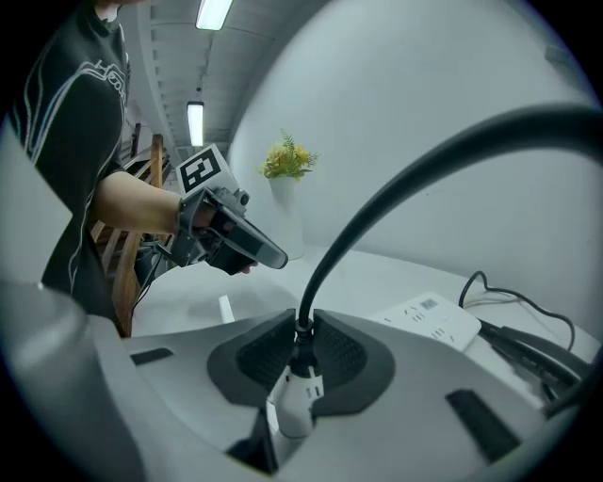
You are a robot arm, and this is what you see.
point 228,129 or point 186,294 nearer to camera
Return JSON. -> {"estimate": "point 186,294"}
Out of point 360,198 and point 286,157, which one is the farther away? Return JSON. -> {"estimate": "point 360,198"}
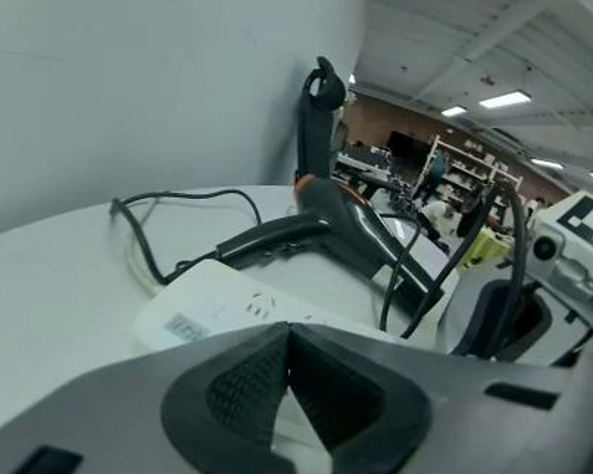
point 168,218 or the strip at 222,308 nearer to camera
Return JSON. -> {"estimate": "strip at 222,308"}
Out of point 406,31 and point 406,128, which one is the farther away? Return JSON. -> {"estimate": "point 406,128"}
